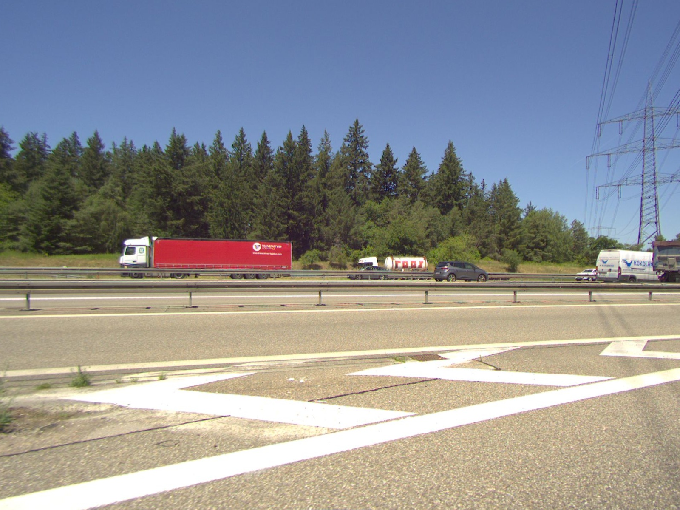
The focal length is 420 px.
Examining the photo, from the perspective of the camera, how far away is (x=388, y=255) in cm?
7893

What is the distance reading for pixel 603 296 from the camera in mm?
18982

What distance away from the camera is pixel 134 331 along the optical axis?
7.58 metres

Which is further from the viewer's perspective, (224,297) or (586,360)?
(224,297)

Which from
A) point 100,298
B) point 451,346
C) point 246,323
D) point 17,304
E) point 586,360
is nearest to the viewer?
point 586,360

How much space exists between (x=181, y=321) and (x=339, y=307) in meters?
4.40

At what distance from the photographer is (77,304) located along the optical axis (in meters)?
12.4

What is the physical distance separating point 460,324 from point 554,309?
16.4 ft

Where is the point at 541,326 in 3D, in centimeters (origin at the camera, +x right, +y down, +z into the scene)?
(443, 151, 921)

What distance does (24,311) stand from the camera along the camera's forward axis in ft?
31.4

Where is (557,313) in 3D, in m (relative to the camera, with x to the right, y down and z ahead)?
(6.08, 1.56, 11.73)

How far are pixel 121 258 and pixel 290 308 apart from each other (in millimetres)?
68674

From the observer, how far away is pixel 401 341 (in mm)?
7148

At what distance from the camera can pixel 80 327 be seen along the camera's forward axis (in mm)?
7688

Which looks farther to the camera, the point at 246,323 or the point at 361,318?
the point at 361,318

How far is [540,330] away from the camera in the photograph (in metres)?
8.64

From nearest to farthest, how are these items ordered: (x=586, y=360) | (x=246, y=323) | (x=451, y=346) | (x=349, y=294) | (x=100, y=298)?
(x=586, y=360)
(x=451, y=346)
(x=246, y=323)
(x=100, y=298)
(x=349, y=294)

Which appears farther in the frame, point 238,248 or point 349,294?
point 238,248

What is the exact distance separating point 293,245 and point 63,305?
33269mm

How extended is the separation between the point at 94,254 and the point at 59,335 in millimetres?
74049

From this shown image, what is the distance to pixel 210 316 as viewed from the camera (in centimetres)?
947

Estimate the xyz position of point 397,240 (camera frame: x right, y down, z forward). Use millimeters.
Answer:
(10803, -2613, 79175)

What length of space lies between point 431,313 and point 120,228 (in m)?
81.8
